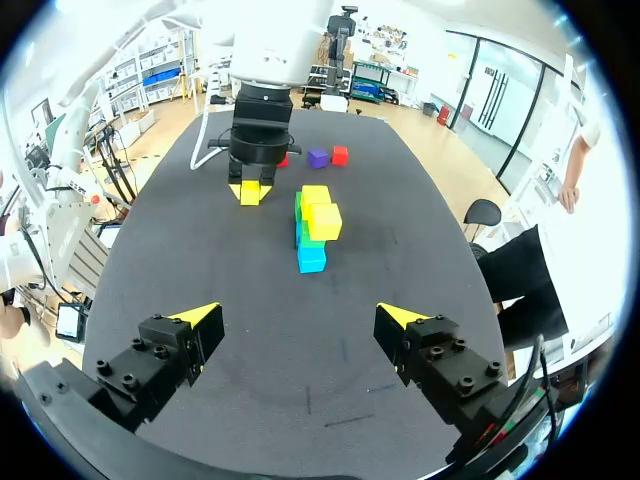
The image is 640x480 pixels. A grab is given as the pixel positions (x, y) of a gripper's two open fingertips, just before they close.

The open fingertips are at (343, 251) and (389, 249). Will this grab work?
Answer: No

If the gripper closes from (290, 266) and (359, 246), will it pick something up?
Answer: No

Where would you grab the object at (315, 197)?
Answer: [[283, 232], [347, 217]]

